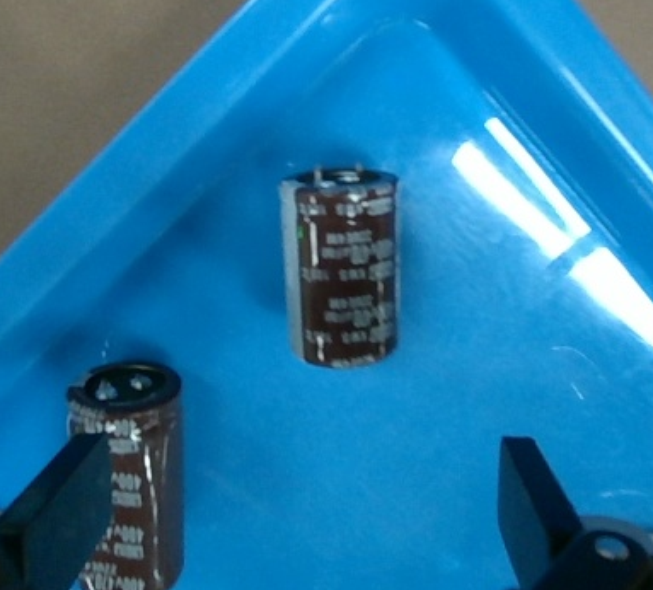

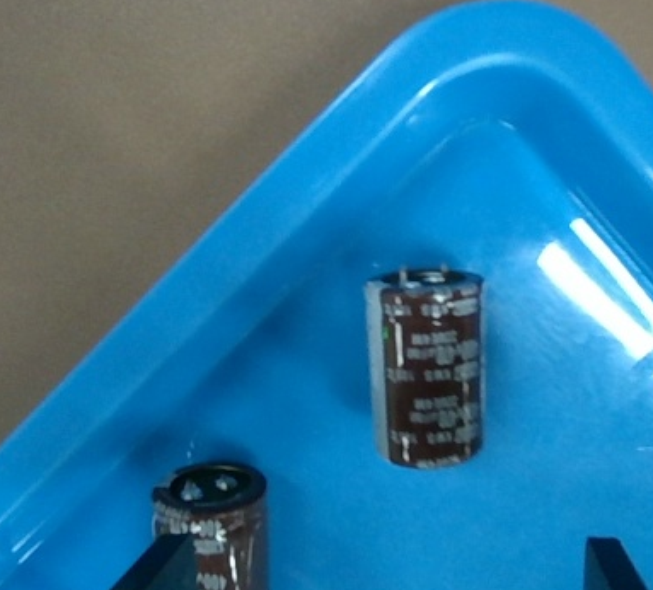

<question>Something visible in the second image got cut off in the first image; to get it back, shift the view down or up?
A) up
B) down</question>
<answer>A)</answer>
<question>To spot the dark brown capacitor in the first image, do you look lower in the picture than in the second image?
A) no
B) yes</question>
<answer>A)</answer>
